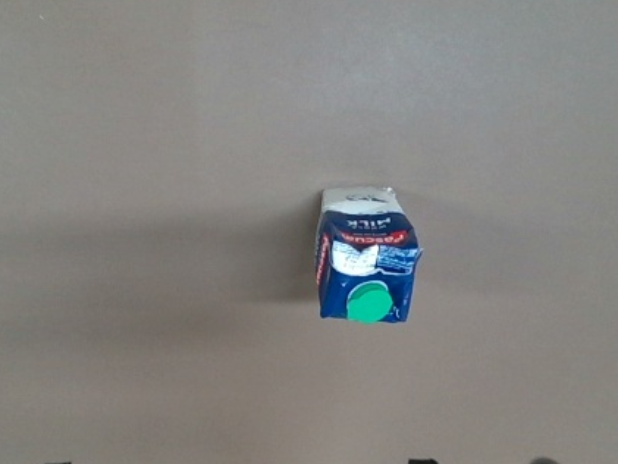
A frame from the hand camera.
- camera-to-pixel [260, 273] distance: 62 cm
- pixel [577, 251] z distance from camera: 63 cm
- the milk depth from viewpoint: 41 cm
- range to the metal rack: Metal rack not found
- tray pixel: Not visible
